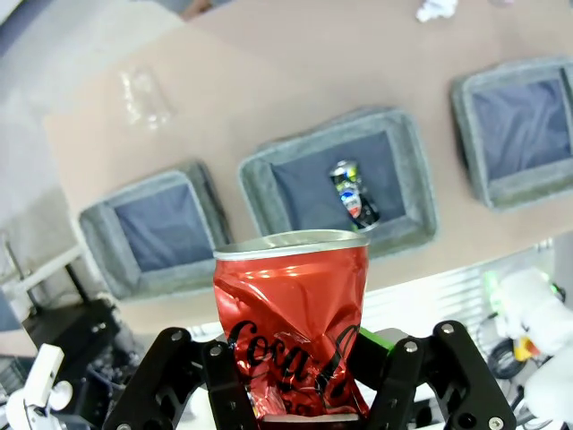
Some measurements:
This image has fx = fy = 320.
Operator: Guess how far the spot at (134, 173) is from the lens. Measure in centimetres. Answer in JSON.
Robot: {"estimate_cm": 62.0}
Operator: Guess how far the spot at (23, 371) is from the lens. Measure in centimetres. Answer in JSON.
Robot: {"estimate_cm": 129.4}
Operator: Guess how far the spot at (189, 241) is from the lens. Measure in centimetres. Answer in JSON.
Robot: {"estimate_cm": 64.5}
